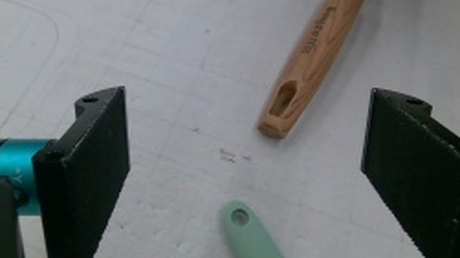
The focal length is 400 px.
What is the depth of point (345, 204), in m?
0.191
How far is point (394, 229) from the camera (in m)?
0.186
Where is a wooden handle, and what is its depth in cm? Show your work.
Location: (306, 66)
Edges: (298, 47), (329, 65)
Apparent size = sqrt((329 - 298)^2 + (65 - 47)^2) = 36 px
Real size: about 2.0 cm
Depth = focal length * real size / apparent size = 400 * 2.0 / 36 = 22.2 cm
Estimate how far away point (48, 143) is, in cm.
8.0
